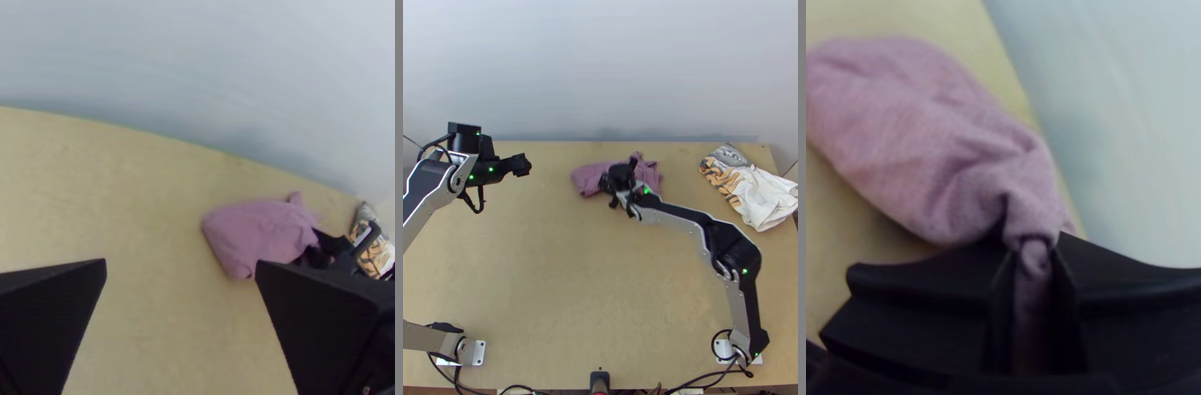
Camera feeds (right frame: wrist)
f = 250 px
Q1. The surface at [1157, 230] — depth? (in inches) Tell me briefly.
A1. The surface at [1157, 230] sits 10.7 inches from the camera.

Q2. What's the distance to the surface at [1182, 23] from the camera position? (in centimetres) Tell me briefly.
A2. The range from the camera to the surface at [1182, 23] is 16.5 centimetres.

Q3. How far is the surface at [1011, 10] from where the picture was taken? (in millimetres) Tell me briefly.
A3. Relative to the camera, the surface at [1011, 10] sits at a depth of 257 millimetres.

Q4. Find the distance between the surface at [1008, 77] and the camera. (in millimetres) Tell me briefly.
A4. In camera coordinates, the surface at [1008, 77] has a depth of 243 millimetres.

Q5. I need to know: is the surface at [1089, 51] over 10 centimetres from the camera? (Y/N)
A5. Y

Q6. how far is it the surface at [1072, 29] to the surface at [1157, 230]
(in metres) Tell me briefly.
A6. The distance of the surface at [1072, 29] from the surface at [1157, 230] is about 0.267 metres.

